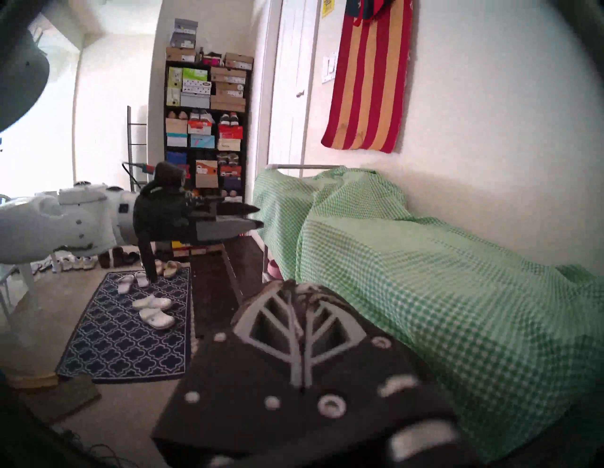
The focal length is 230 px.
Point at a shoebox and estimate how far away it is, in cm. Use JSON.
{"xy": [227, 75], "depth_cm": 183.0}
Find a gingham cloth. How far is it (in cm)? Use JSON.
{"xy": [506, 329], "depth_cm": 13.1}
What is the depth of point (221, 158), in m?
2.081
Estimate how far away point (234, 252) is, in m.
1.771
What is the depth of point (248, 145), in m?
2.095
